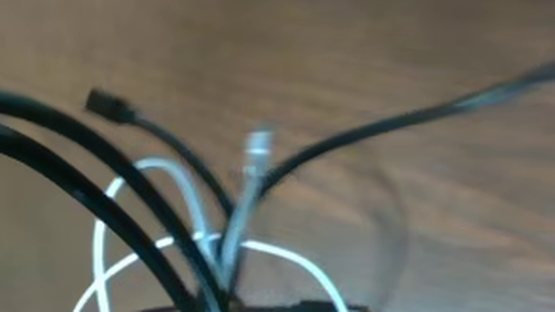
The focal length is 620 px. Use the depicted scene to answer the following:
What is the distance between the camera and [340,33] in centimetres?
37.3

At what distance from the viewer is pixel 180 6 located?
1.396 ft

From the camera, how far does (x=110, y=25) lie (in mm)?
452

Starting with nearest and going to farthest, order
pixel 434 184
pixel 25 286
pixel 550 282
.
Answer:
pixel 550 282 < pixel 434 184 < pixel 25 286

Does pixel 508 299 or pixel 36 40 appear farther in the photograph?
pixel 36 40

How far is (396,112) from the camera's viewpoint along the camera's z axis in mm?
353

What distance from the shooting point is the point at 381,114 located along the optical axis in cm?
35.7

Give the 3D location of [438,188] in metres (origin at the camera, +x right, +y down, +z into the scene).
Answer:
(0.082, 0.018, 0.339)

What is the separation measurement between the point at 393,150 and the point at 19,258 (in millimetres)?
304

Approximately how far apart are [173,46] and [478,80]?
0.196 meters

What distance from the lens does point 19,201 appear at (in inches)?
18.65

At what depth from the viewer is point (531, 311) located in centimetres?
31.4

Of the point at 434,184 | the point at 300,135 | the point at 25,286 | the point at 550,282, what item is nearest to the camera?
the point at 550,282

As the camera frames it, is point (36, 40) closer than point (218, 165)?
No

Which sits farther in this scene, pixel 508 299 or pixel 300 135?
pixel 300 135

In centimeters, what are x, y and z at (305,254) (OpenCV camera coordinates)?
(1.5, 5.8, 36.5)

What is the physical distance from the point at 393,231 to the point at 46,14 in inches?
12.77

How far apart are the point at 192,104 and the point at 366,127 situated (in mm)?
120

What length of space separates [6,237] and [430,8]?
35.7cm

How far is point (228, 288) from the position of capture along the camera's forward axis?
383 mm

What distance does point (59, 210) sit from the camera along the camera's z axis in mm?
453

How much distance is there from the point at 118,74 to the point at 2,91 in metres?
0.129

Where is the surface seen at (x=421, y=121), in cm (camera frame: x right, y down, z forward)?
(7.4, -1.7, 34.7)
